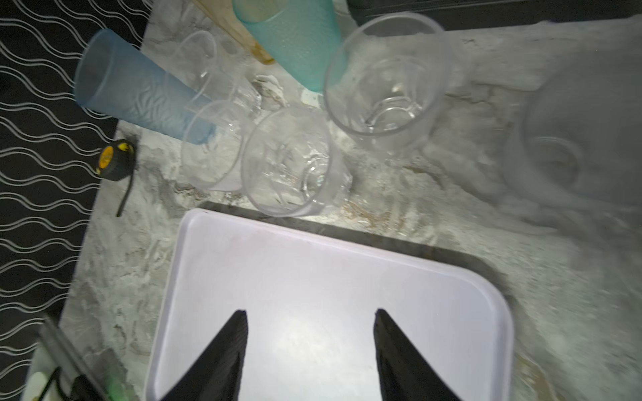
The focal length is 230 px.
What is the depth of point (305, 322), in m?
0.235
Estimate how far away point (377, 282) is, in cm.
21.2
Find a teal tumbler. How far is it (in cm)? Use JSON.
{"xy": [298, 37], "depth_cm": 19.6}
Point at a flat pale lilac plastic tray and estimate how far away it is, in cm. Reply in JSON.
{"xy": [347, 264], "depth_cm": 22.7}
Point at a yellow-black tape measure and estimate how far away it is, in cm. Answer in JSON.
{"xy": [114, 159], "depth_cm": 40.5}
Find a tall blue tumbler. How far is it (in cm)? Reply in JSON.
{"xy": [139, 94], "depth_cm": 28.0}
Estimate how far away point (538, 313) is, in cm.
16.5
